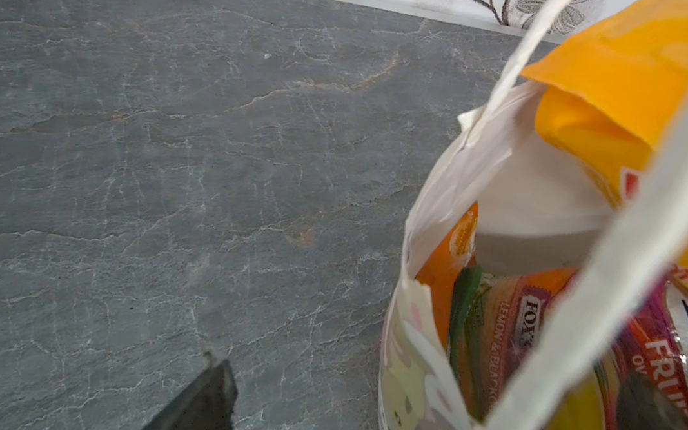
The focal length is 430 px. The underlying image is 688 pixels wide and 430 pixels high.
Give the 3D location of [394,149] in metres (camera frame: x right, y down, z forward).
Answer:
(0.051, -0.060, 0.411)

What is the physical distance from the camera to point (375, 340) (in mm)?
346

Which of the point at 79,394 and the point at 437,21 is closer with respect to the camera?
the point at 79,394

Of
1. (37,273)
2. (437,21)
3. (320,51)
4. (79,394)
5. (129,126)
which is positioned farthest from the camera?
(437,21)

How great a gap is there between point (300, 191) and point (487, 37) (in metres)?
0.298

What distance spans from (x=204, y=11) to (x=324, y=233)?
0.835 feet

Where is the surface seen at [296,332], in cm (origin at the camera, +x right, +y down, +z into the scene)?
(-3.0, 7.7, 34.3)

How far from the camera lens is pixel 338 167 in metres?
0.397

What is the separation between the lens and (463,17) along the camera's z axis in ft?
1.688

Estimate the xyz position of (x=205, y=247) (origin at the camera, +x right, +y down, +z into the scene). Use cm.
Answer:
(-10.0, 2.0, 35.9)

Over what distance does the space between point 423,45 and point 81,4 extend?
0.336 m

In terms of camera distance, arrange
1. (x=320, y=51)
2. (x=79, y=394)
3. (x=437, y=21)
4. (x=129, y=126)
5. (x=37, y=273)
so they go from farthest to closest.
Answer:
(x=437, y=21) → (x=320, y=51) → (x=129, y=126) → (x=37, y=273) → (x=79, y=394)

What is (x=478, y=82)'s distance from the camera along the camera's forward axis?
1.504 feet

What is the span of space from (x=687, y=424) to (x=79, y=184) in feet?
1.295

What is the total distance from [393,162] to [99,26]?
0.296m

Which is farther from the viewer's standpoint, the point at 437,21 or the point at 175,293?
the point at 437,21

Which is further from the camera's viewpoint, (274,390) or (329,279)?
(329,279)

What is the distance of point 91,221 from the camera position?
0.358m

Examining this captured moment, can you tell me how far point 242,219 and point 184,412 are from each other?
28.6 cm

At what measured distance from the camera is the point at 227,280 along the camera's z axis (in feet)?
1.153

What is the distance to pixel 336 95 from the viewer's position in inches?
16.81

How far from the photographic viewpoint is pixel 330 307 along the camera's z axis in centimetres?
35.2

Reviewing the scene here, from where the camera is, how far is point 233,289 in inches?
13.78
